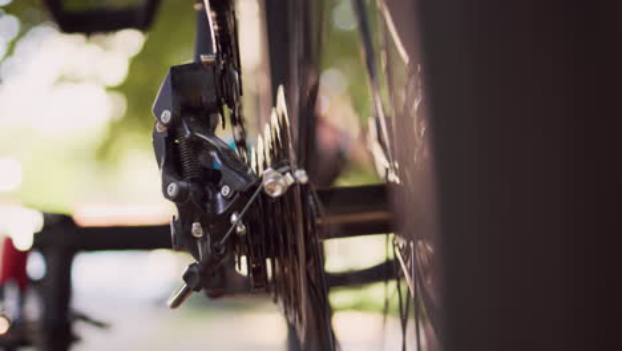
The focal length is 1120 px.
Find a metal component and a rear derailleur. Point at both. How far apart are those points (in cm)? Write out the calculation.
Metal component: at (189, 161), depth ≈ 48.3 cm
Rear derailleur: at (206, 174), depth ≈ 49.1 cm
Difference in the image plane ≈ 0.9 cm
Depth difference = 49.1 − 48.3 = 0.8 cm
Distance = √(difference in the image plane² + depth difference²) = √(0.9² + 0.8²) = 1.2 cm
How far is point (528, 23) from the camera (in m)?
0.33
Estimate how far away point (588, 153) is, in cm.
33.2
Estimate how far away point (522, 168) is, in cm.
33.2
